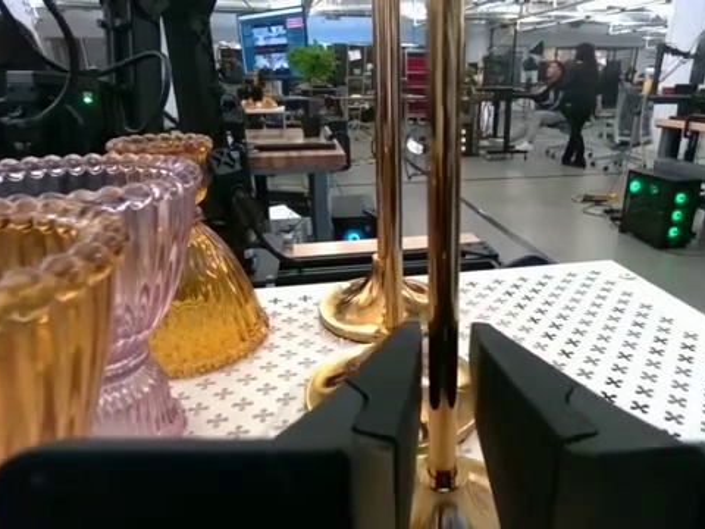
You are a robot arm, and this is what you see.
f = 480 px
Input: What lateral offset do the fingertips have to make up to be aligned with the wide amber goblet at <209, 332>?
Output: 9.3 centimeters left
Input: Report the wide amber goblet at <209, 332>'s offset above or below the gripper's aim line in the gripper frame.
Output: 4.3 centimeters down
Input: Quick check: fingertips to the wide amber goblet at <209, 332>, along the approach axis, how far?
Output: roughly 8.0 centimeters
